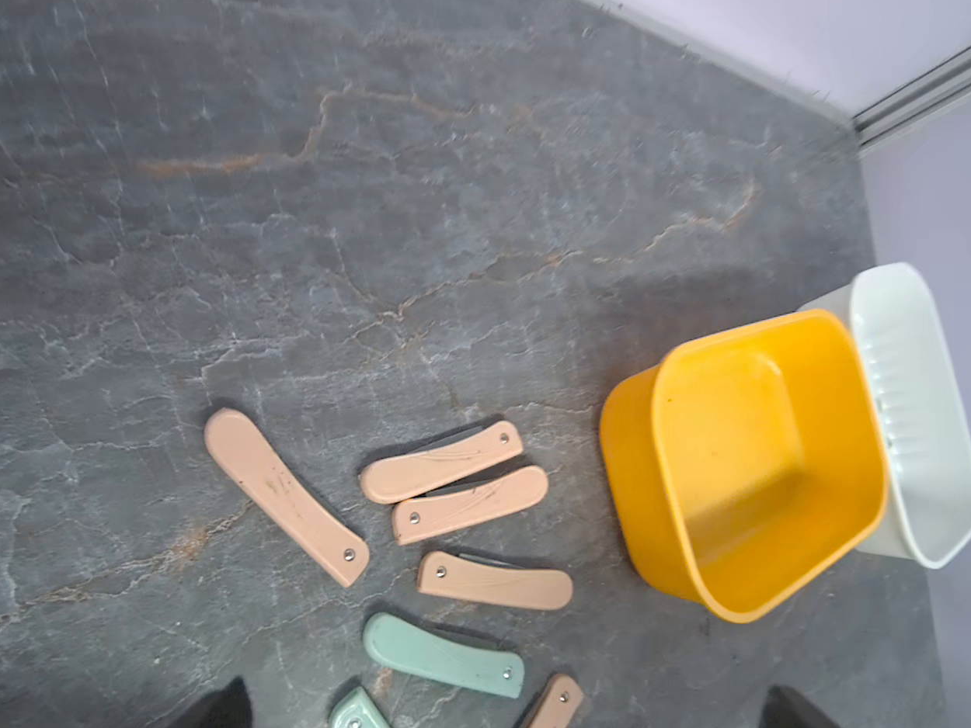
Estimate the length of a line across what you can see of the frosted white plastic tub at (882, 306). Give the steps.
Actual span ~ 24.8 cm
Edge pixels: (860, 272), (932, 568)
Span in pixels = sqrt((932 - 860)**2 + (568 - 272)**2) = 305 px
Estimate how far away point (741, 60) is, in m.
0.53
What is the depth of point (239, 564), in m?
0.25
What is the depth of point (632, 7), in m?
0.45
